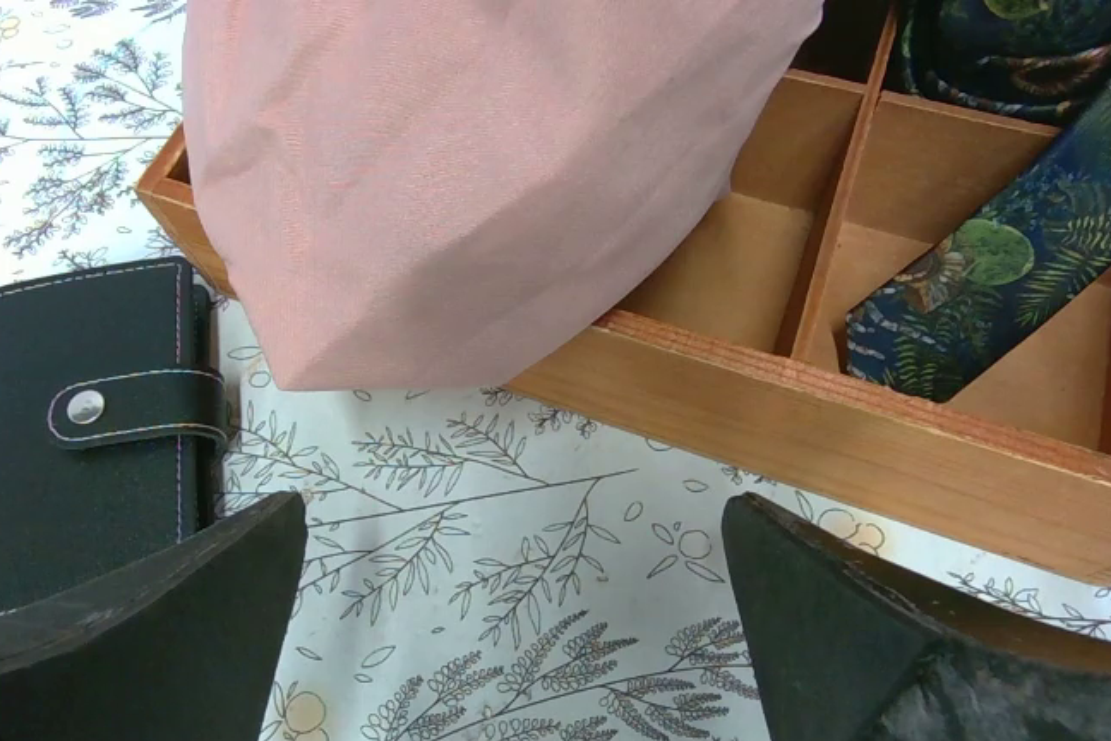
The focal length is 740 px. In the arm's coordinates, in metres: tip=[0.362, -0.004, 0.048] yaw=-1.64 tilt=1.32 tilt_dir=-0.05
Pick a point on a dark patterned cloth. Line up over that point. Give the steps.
Dark patterned cloth: pixel (1053, 189)
Going straight down, the gripper lands at: (531, 569)
Offset right in the picture ≈ 0.125 m
Offset up in the picture ≈ 0.073 m
Picture right, in the arm's axes = (cos(yaw), sin(yaw)) = (cos(-1.64), sin(-1.64)) = (-0.069, -0.998)
Picture up, in the arm's axes = (-sin(yaw), cos(yaw)) = (0.998, -0.069)
Move = offset right · picture right + offset up · picture up = 0.125 · (-0.069, -0.998) + 0.073 · (0.998, -0.069) = (0.064, -0.130) m
Target = tip + move = (0.362, -0.004) + (0.064, -0.130) = (0.426, -0.134) m
Length of the move = √(0.064² + (-0.130)²) = 0.145 m
Lined up already (within 0.02 m)? 0.145 ≥ 0.02, so no
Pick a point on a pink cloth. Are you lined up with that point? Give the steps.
Pink cloth: pixel (468, 156)
Going straight down, the gripper lands at: (531, 569)
Offset right in the picture ≈ -0.002 m
Offset up in the picture ≈ 0.041 m
Picture right, in the arm's axes = (cos(yaw), sin(yaw)) = (cos(-1.64), sin(-1.64)) = (-0.069, -0.998)
Picture up, in the arm's axes = (-sin(yaw), cos(yaw)) = (0.998, -0.069)
Move = offset right · picture right + offset up · picture up = -0.002 · (-0.069, -0.998) + 0.041 · (0.998, -0.069) = (0.041, -0.001) m
Target = tip + move = (0.362, -0.004) + (0.041, -0.001) = (0.403, -0.005) m
Length of the move = √(0.041² + (-0.001)²) = 0.041 m
Lined up (within 0.02 m)? 0.041 ≥ 0.02, so no
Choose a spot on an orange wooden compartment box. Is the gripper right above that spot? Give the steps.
Orange wooden compartment box: pixel (880, 431)
Going straight down, the gripper lands at: (531, 569)
Offset right in the picture ≈ 0.077 m
Offset up in the picture ≈ 0.016 m
Picture right, in the arm's axes = (cos(yaw), sin(yaw)) = (cos(-1.64), sin(-1.64)) = (-0.069, -0.998)
Picture up, in the arm's axes = (-sin(yaw), cos(yaw)) = (0.998, -0.069)
Move = offset right · picture right + offset up · picture up = 0.077 · (-0.069, -0.998) + 0.016 · (0.998, -0.069) = (0.011, -0.078) m
Target = tip + move = (0.362, -0.004) + (0.011, -0.078) = (0.373, -0.082) m
Length of the move = √(0.011² + (-0.078)²) = 0.079 m
Lined up (within 0.02 m)? 0.079 ≥ 0.02, so no
